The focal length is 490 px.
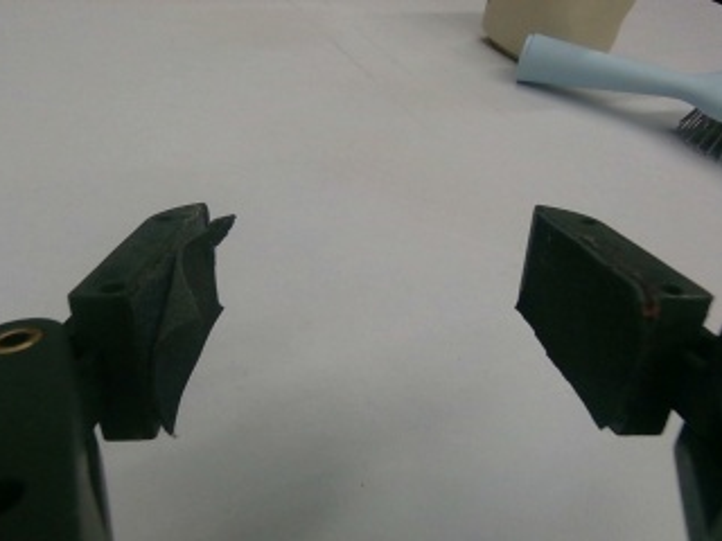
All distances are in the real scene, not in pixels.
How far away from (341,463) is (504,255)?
0.375 ft

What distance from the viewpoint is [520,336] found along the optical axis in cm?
17.6

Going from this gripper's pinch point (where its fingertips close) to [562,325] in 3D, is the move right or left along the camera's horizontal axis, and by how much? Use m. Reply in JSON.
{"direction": "right", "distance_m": 0.038}

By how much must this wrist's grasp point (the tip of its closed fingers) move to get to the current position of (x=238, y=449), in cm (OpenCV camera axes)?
(-3.4, 5.3, 2.3)

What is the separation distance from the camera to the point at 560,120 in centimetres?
31.0

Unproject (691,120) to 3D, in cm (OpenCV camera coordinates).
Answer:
(21.3, -9.7, 31.9)

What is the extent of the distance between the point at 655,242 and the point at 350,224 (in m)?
0.143

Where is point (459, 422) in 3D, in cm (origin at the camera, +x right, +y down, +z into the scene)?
(2.9, 4.6, 14.7)

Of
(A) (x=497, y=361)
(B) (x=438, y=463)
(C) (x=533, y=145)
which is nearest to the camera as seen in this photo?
(B) (x=438, y=463)

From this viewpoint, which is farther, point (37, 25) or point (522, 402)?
point (37, 25)

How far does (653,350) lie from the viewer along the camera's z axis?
76mm

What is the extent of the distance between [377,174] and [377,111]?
0.066 m

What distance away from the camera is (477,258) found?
8.00 inches

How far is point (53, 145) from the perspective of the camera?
0.215m

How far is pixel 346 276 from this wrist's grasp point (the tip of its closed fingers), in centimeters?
7.7

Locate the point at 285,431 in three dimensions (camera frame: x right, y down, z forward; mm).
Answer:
(-21, 45, 137)

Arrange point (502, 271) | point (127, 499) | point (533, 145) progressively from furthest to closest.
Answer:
point (533, 145) → point (502, 271) → point (127, 499)

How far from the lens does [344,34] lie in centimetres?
36.5

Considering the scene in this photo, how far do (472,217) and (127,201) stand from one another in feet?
0.485

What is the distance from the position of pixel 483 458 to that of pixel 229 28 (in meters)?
0.330

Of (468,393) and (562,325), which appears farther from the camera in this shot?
(468,393)

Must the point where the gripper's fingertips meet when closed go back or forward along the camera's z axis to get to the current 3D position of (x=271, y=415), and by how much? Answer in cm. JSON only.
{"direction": "forward", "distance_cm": 3.1}

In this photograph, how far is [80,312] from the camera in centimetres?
7.3

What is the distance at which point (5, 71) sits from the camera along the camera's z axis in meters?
0.255

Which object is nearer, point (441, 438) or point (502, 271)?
point (441, 438)

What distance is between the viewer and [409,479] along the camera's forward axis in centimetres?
13.3

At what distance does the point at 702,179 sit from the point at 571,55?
111 millimetres
